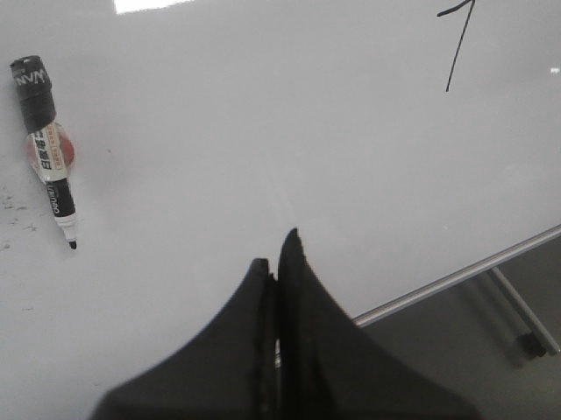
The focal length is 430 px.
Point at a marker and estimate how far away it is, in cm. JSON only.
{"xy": [49, 146], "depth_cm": 28.7}
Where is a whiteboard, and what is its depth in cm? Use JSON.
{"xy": [229, 124], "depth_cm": 35.2}
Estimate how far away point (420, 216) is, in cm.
43.3
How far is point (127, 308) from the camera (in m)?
0.372
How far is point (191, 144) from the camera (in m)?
0.347
